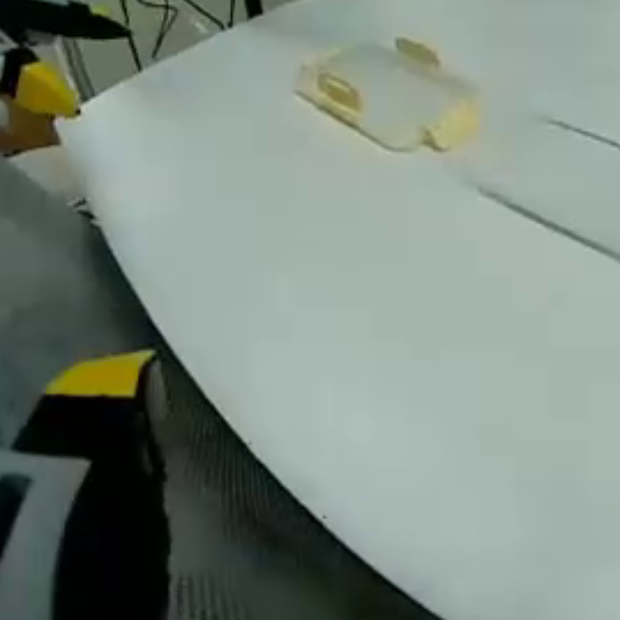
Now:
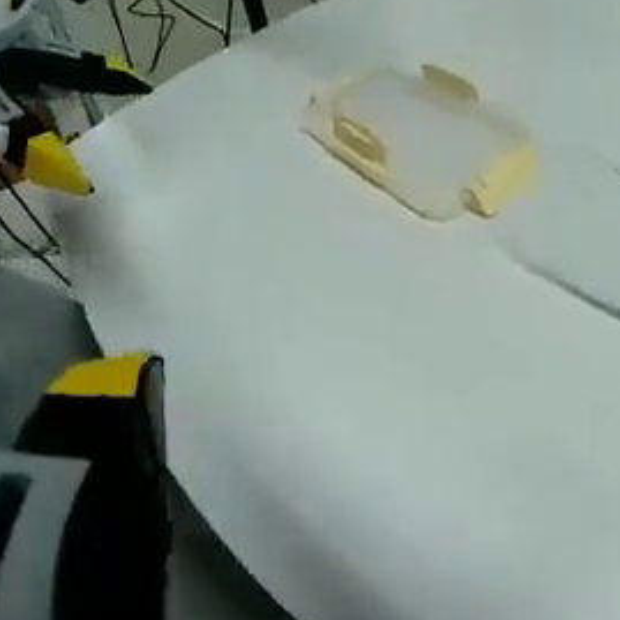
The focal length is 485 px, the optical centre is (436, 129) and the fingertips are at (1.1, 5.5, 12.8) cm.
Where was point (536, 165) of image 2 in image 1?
[484, 114]
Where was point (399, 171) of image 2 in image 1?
[369, 114]
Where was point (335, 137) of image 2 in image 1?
[319, 90]
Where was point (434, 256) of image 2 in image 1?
[394, 177]
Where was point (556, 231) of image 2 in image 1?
[499, 162]
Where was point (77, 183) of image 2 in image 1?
[66, 105]
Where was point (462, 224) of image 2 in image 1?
[419, 155]
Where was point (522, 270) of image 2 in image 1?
[470, 191]
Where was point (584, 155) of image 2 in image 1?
[528, 109]
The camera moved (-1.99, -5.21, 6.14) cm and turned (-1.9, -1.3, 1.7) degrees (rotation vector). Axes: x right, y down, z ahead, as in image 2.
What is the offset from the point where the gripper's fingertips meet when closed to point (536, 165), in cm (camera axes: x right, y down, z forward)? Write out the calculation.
Match in image 1: (484, 114)
Lens distortion: small
With the camera's turn undone = (484, 114) rotated by (1.9, 1.3, -1.7) degrees = (495, 96)
Shift in y = 96 − 165 = -69 px
Pixels from centre = 96 − 129 = -33 px
Depth = (focal length × move down − pixels from centre × move ahead) / shift = (485 × (-5.21) − (-33) × 6.14) / (-69) = (-2526.85 − (-202.62)) / (-69) = -2324.23 / (-69) = 33.7 cm
Right of the camera ≈ 7.1 cm
Down from the camera ≈ 2.6 cm
From the fingertips = (right, down, depth) − fingertips = (7.1, 2.6, 33.7) − (1.1, 5.5, 12.8) = (6.0, -2.9, 20.9) cm
Between the fingers? no
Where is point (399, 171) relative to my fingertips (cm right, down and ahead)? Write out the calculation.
Match in image 1: (369, 114)
Lens distortion: small
With the camera's turn undone = (369, 114) rotated by (1.9, 1.3, -1.7) degrees = (379, 100)
Shift in y = 100 − 171 = -71 px
Pixels from centre = 100 − 129 = -29 px
Depth = (focal length × move down − pixels from centre × move ahead) / shift = (485 × (-5.21) − (-29) × 6.14) / (-71) = (-2526.85 − (-178.06)) / (-71) = -2348.79 / (-71) = 33.1 cm
Right of the camera = (x − centre x) × depth / focal length = (399 − 436) × 33.1 / 485 = -2.5 cm
Down from the camera = (y − centre y) × depth / focal length = (171 − 129) × 33.1 / 485 = 2.9 cm
From the fingertips = (right, down, depth) − fingertips = (-2.5, 2.9, 33.1) − (1.1, 5.5, 12.8) = (-3.6, -2.6, 20.3) cm
Between the fingers? no
